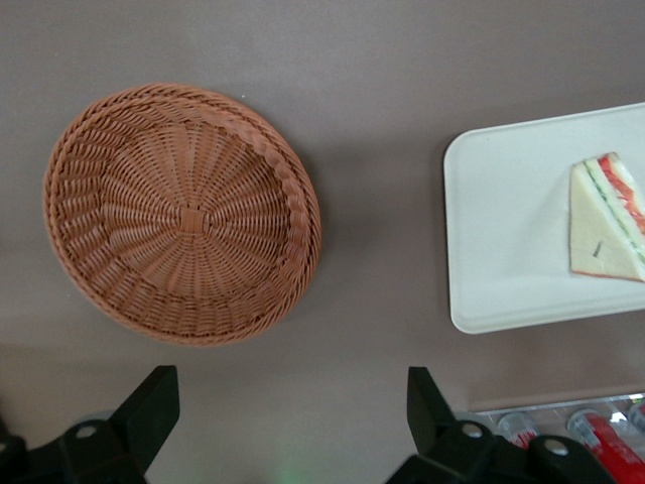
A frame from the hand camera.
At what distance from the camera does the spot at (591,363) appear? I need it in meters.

The spot at (591,363) sits about 0.560 m away.

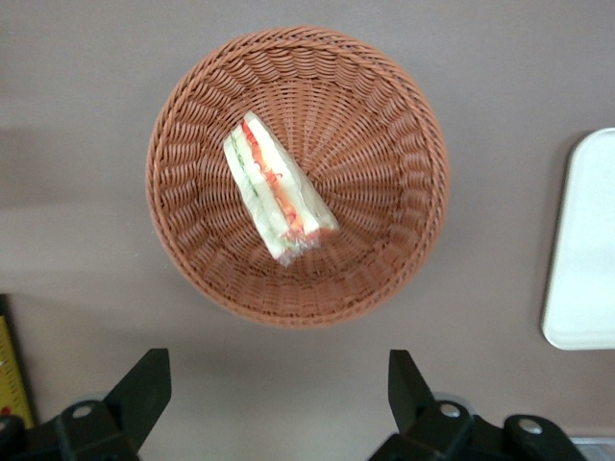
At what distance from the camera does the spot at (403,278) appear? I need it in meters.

The spot at (403,278) sits about 0.384 m away.

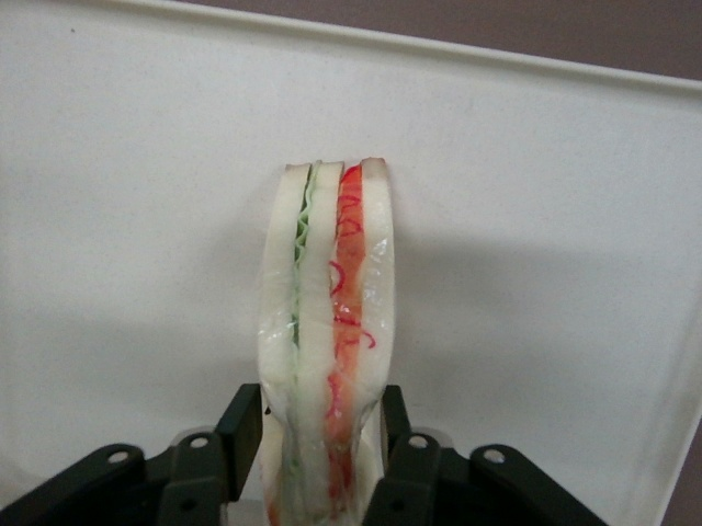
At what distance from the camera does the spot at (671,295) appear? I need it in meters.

The spot at (671,295) sits about 0.213 m away.

